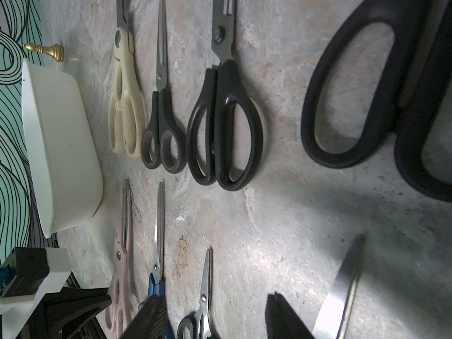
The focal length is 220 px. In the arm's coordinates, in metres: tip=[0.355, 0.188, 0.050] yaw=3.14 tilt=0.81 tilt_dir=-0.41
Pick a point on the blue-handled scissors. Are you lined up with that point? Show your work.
Blue-handled scissors: at (157, 283)
Spot straight below the gripper: (272, 260)
Offset right in the image ≈ -0.125 m
Offset up in the image ≈ -0.069 m
Image right, in the arm's axes = (cos(yaw), sin(yaw)) = (cos(3.14), sin(3.14)) = (-1.000, 0.002)
Image up, in the arm's axes = (-sin(yaw), cos(yaw)) = (-0.002, -1.000)
Move = offset right * image right + offset up * image up = -0.125 * (-1.000, 0.002) + (-0.069) * (-0.002, -1.000) = (0.125, 0.069) m
New position = tip + move = (0.355, 0.188) + (0.125, 0.069) = (0.480, 0.257) m
Distance to move = sqrt(0.125^2 + 0.069^2) = 0.143 m
Lined up (within 0.02 m)? 0.143 >= 0.02, so no
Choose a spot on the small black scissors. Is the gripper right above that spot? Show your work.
Small black scissors: at (222, 94)
Spot straight below the gripper: (272, 260)
Offset right in the image ≈ -0.033 m
Offset up in the image ≈ 0.091 m
Image right, in the arm's axes = (cos(yaw), sin(yaw)) = (cos(3.14), sin(3.14)) = (-1.000, 0.002)
Image up, in the arm's axes = (-sin(yaw), cos(yaw)) = (-0.002, -1.000)
Move = offset right * image right + offset up * image up = -0.033 * (-1.000, 0.002) + 0.091 * (-0.002, -1.000) = (0.033, -0.091) m
New position = tip + move = (0.355, 0.188) + (0.033, -0.091) = (0.388, 0.097) m
Distance to move = sqrt(0.033^2 + (-0.091)^2) = 0.097 m
Lined up (within 0.02 m)? 0.097 >= 0.02, so no
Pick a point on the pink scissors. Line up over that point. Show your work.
Pink scissors: at (119, 287)
Spot straight below the gripper: (272, 260)
Offset right in the image ≈ -0.221 m
Offset up in the image ≈ -0.119 m
Image right, in the arm's axes = (cos(yaw), sin(yaw)) = (cos(3.14), sin(3.14)) = (-1.000, 0.002)
Image up, in the arm's axes = (-sin(yaw), cos(yaw)) = (-0.002, -1.000)
Move = offset right * image right + offset up * image up = -0.221 * (-1.000, 0.002) + (-0.119) * (-0.002, -1.000) = (0.221, 0.119) m
New position = tip + move = (0.355, 0.188) + (0.221, 0.119) = (0.576, 0.307) m
Distance to move = sqrt(0.221^2 + 0.119^2) = 0.251 m
Lined up to begin with (within 0.02 m)? 0.251 >= 0.02, so no
